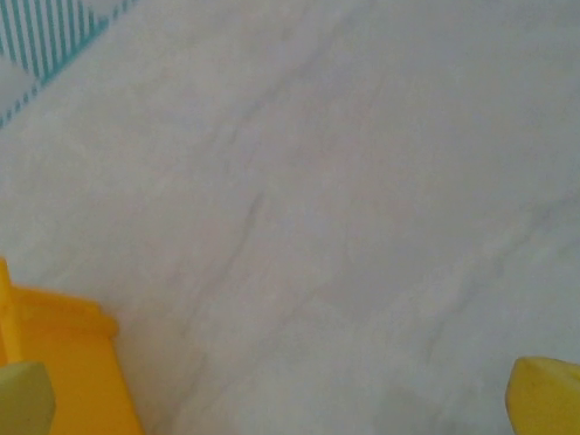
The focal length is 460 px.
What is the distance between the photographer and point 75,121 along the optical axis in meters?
0.377

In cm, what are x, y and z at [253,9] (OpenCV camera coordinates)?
(-2.7, -15.1, 33.0)

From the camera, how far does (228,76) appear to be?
0.319 m

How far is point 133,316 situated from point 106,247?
58mm

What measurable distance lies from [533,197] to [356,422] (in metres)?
0.133

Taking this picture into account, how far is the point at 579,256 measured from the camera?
200 millimetres

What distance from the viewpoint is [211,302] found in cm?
26.7

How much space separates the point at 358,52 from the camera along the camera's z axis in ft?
0.920

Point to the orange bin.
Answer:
(54, 361)

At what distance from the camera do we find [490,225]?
21.9 cm

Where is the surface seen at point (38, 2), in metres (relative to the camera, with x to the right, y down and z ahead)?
(-0.219, -0.187, 0.385)

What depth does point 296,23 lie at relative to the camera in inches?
12.15

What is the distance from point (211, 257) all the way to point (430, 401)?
5.62 inches

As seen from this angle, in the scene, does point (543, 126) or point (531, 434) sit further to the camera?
point (543, 126)

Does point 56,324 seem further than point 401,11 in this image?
No

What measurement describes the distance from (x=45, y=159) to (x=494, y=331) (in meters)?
0.356

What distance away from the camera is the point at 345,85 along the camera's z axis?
0.907ft
